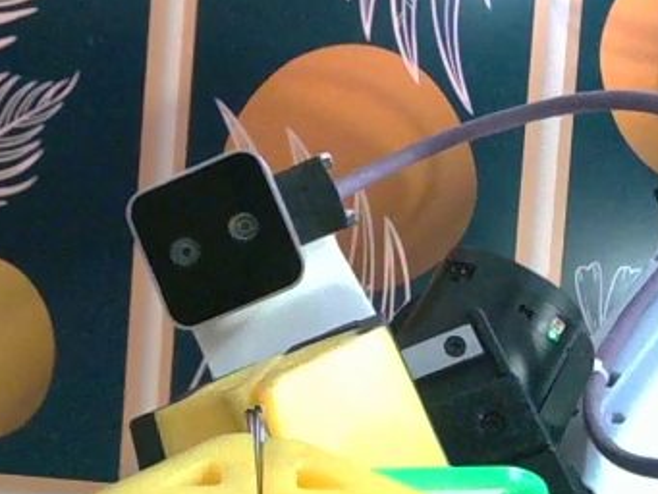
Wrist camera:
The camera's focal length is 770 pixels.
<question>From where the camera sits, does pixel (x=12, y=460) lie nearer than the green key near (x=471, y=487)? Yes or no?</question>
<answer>no</answer>
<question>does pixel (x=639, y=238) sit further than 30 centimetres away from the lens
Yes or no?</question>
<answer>yes</answer>
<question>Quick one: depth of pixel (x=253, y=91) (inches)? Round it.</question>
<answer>27 inches</answer>
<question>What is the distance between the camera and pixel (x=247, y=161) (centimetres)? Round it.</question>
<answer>21 centimetres</answer>
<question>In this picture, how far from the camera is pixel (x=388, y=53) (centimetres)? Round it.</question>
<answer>70 centimetres</answer>
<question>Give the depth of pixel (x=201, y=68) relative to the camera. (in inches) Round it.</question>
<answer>27 inches</answer>
